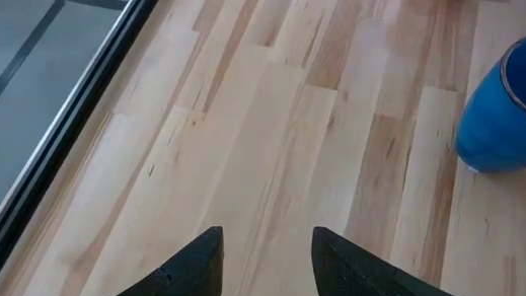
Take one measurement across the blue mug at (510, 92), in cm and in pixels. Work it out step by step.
Actual span ≈ 10.3 cm
Edge pixels: (510, 48), (510, 170)
Span in pixels = 170 − 48 = 122 px
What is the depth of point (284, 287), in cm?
29.8
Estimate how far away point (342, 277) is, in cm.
8.2
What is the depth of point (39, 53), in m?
1.665
